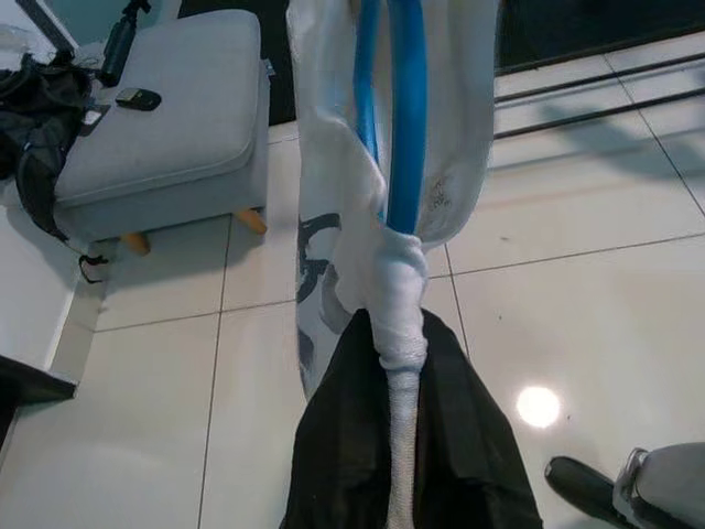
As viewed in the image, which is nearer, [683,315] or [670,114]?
[683,315]

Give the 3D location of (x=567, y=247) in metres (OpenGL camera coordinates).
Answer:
(0.466, 0.029, -0.990)

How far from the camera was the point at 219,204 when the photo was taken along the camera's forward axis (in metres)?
0.958

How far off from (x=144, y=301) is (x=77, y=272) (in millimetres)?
163

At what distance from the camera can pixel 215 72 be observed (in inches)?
37.07

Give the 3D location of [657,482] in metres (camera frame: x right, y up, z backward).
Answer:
(0.296, -0.220, -0.442)

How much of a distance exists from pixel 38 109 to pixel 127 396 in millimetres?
605

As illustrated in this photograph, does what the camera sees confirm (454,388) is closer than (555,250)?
Yes

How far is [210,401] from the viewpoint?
36.37 inches

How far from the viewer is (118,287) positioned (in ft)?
3.722

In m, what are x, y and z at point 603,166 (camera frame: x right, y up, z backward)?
(0.595, 0.227, -1.082)

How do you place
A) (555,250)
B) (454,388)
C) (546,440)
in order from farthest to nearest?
(555,250)
(546,440)
(454,388)

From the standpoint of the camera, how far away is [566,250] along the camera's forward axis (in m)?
0.986

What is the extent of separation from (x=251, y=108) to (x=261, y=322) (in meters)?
0.458

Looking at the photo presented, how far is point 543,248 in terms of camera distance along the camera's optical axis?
3.281 feet

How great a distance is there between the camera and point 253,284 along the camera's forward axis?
1060 mm

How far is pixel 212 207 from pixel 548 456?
819mm

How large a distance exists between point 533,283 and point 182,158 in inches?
29.95

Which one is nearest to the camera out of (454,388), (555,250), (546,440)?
(454,388)

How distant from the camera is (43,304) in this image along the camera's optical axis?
95.2cm

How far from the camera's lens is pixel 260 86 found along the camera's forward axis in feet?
3.353

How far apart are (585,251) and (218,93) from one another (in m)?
0.847

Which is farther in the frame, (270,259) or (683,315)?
(270,259)
